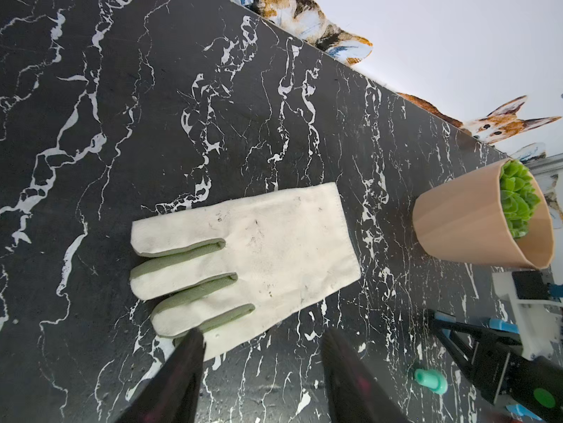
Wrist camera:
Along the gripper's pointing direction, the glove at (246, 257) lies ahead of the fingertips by 0.141 metres.
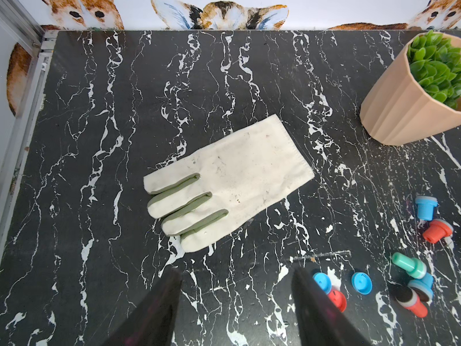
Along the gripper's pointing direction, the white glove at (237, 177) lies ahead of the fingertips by 0.212 metres.
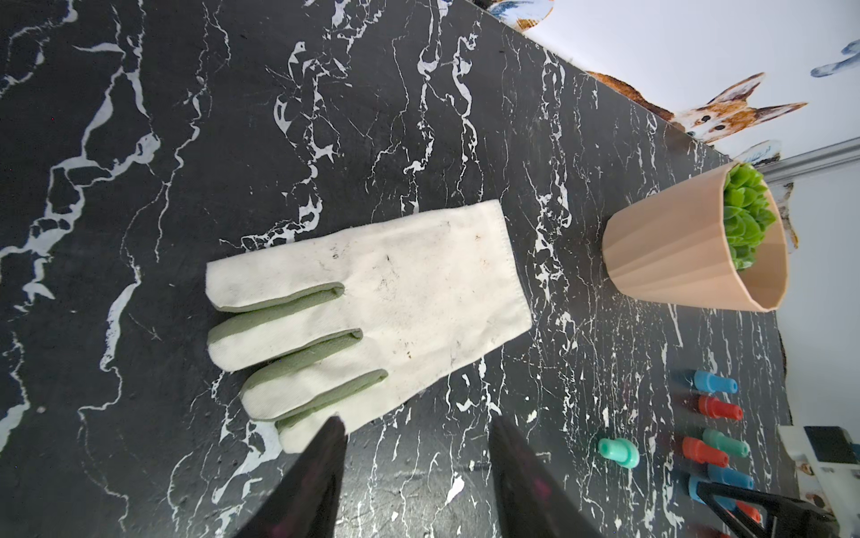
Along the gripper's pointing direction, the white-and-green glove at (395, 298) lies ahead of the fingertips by 0.142 metres.
